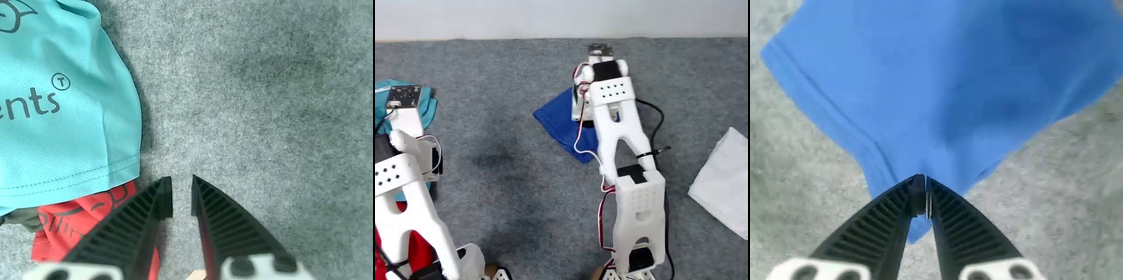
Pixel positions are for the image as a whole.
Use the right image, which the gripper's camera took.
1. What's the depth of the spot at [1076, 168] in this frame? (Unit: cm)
18.9 centimeters
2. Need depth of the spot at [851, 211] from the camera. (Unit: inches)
8.3 inches
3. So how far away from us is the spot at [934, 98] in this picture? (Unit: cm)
16.5 centimeters
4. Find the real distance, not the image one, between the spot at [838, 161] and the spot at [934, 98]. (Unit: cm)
8.8 centimeters
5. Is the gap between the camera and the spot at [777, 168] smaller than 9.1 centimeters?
no
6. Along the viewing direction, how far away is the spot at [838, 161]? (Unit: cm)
19.4 centimeters
